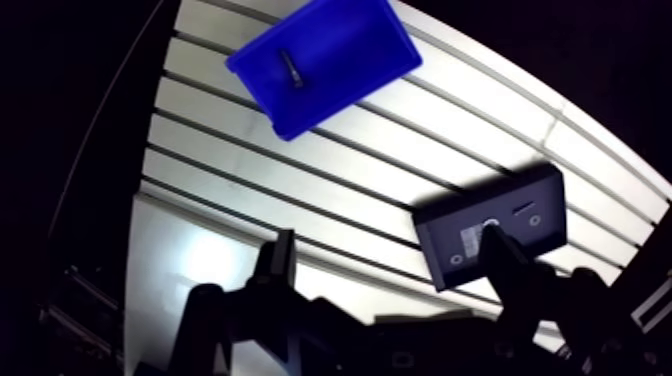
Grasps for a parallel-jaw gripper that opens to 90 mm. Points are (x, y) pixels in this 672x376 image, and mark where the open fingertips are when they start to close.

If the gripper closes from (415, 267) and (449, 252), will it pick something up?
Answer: Yes

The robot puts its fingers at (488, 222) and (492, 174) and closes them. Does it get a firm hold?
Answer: Yes

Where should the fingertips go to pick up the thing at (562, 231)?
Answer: [[484, 181], [493, 222]]

